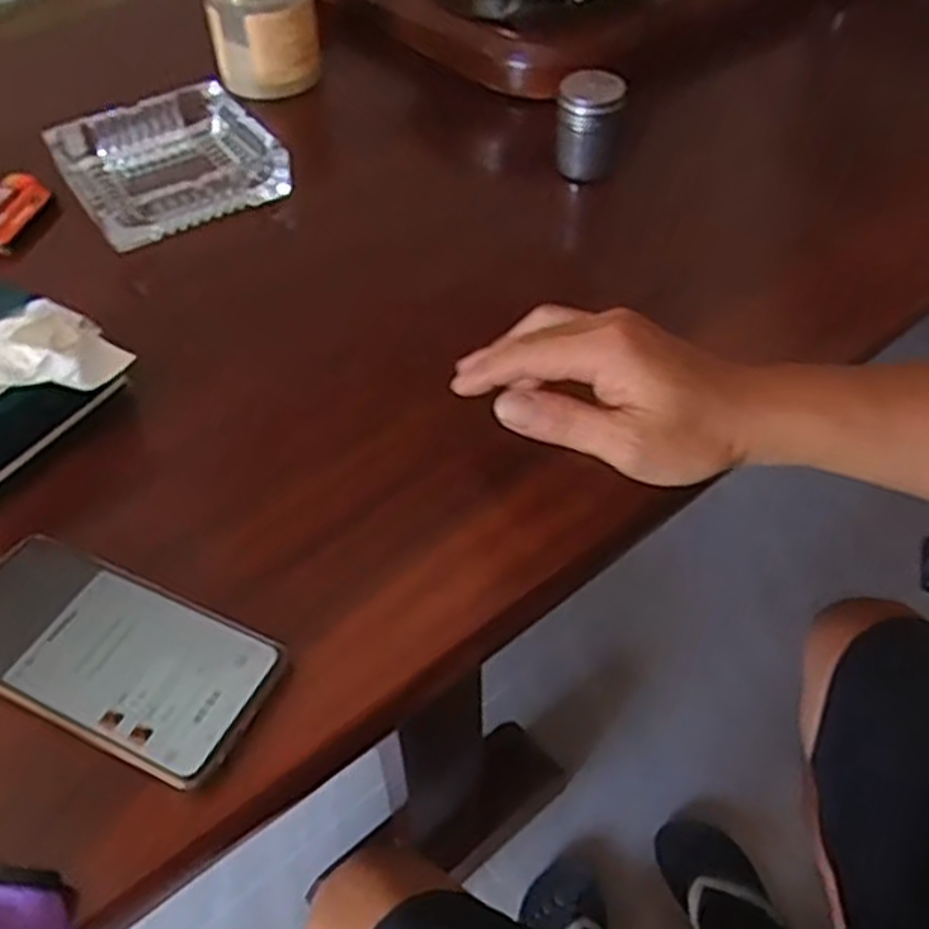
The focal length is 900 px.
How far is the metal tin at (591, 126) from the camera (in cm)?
70.4
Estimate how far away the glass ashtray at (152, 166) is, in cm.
72.0
